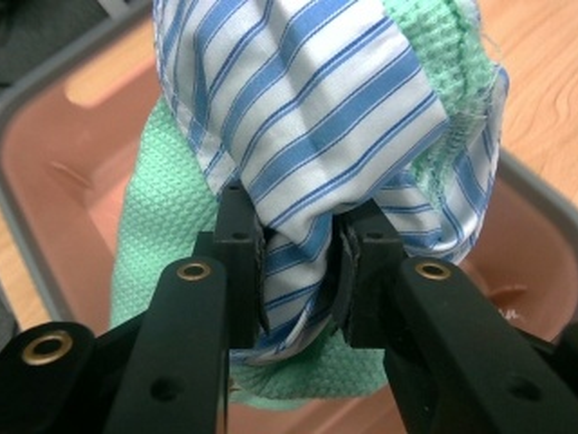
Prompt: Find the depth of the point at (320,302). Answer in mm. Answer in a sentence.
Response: The camera is separated from the point at (320,302) by 99 mm.

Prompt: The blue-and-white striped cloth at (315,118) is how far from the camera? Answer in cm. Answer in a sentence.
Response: The distance from the camera to the blue-and-white striped cloth at (315,118) is 8.3 cm.

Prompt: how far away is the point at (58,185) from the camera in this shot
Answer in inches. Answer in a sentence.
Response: In camera coordinates, the point at (58,185) has a depth of 10.6 in.

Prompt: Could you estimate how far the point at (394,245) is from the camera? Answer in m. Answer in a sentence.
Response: The point at (394,245) has a depth from the camera of 0.081 m.

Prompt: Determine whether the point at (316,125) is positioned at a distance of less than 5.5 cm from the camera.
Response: No

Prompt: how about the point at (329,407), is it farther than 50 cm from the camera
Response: No

